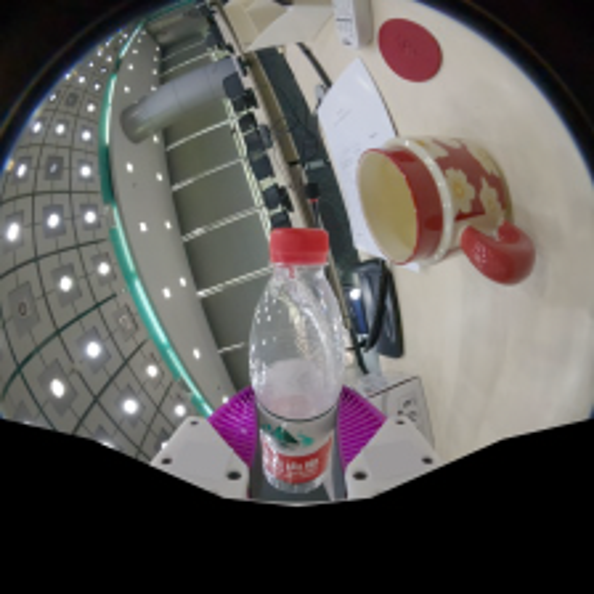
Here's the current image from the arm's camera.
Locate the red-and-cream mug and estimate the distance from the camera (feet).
(x=433, y=208), 0.3 ft
